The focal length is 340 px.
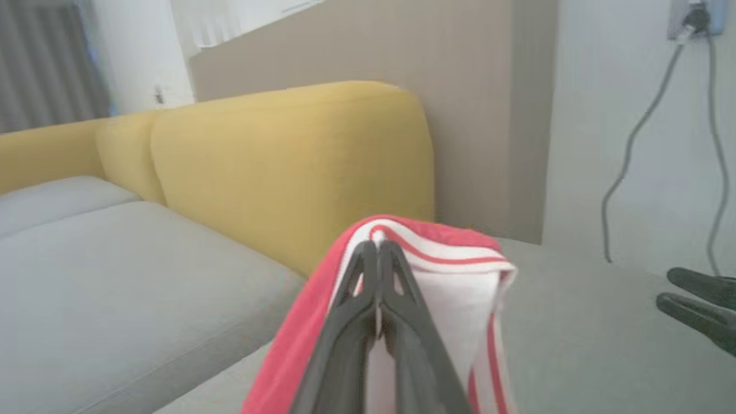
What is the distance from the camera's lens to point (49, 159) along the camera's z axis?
2.076 m

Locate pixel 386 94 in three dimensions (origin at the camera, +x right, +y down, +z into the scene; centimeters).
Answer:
(3.7, -21.8, 67.2)

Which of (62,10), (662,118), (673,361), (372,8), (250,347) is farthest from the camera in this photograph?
(62,10)

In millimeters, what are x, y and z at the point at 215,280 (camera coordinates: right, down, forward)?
(-284, 138, 636)

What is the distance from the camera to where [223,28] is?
1.670 metres

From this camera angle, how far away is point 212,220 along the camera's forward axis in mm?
1058

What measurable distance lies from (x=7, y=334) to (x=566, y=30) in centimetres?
118.3

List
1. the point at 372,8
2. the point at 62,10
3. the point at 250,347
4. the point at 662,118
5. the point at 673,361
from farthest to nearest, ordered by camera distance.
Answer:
the point at 62,10
the point at 372,8
the point at 662,118
the point at 250,347
the point at 673,361

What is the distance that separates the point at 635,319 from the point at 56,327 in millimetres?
837

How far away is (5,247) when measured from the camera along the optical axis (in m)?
0.959

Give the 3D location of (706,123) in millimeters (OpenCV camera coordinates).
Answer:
(624, -155, 596)

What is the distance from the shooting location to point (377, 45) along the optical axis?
0.828 meters

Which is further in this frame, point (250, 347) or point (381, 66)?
point (381, 66)

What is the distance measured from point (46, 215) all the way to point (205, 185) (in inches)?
34.54

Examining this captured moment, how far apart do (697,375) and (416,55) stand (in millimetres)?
710

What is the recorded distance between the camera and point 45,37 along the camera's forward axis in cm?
262.6

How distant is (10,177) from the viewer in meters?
1.985

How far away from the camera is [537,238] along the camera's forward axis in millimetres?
864

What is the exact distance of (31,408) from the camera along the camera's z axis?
39.7cm

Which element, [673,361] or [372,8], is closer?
[673,361]

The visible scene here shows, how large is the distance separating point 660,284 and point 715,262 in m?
0.342

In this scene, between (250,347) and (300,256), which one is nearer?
(250,347)

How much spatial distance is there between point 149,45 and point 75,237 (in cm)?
135.8
